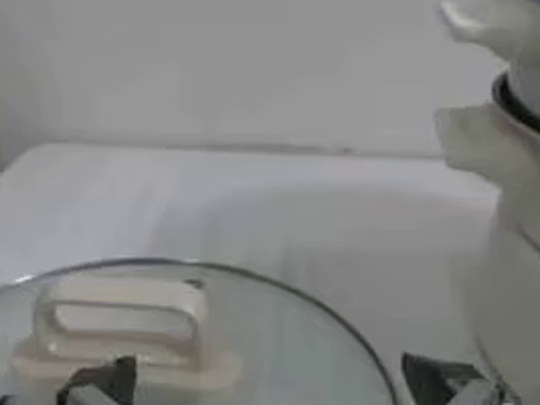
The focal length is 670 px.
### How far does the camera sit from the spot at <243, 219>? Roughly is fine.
The spot at <243, 219> is at a depth of 55 cm.

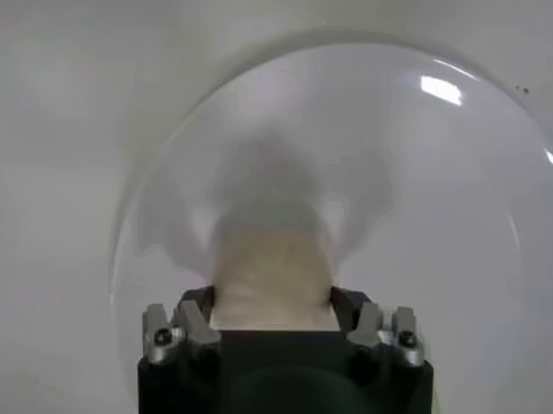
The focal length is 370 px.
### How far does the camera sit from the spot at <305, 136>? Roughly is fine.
The spot at <305, 136> is at a depth of 25 cm.

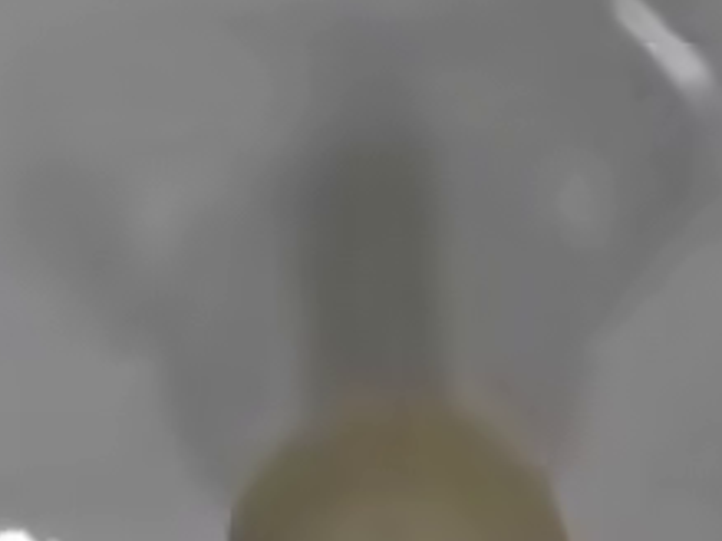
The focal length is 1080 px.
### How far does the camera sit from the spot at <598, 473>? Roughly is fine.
The spot at <598, 473> is at a depth of 30 cm.

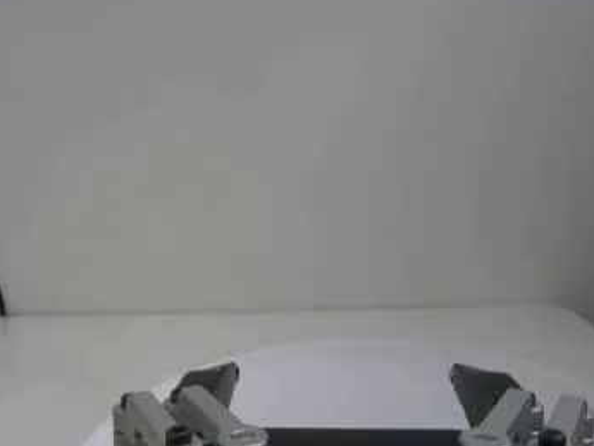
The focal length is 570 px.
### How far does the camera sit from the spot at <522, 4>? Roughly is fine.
The spot at <522, 4> is at a depth of 59 cm.

